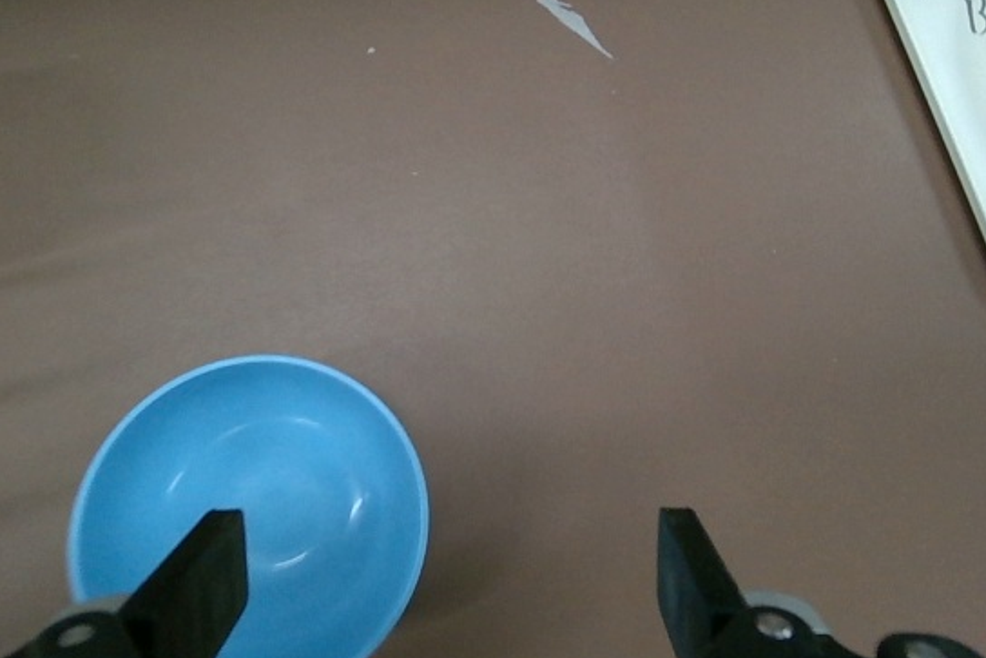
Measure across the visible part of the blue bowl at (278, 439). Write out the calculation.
True size ≈ 13.2 cm
Edges: (116, 426), (401, 611)
Apparent size = √((401 − 116)² + (611 − 426)²) = 340 px
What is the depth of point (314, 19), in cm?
37.0
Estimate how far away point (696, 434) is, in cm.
36.8
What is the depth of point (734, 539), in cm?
36.1
